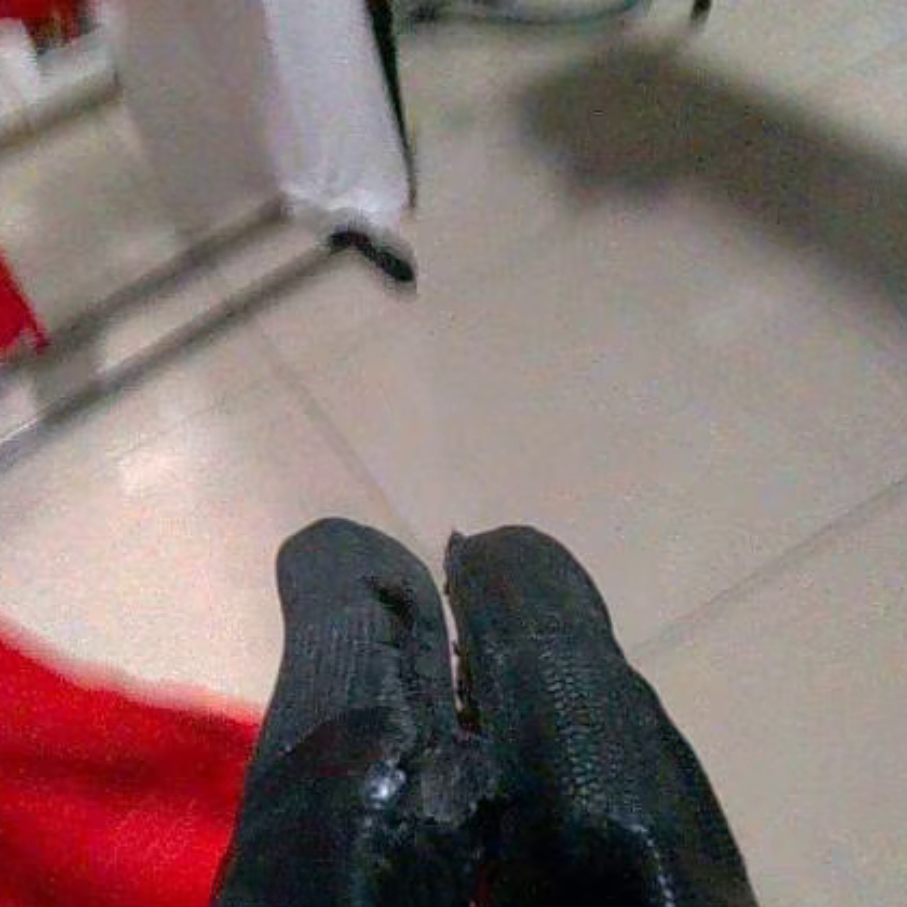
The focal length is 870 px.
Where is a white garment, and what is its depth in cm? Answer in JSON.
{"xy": [260, 102], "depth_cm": 103.8}
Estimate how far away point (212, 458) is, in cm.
100.7
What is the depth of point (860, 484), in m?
0.837
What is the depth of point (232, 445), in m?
1.013
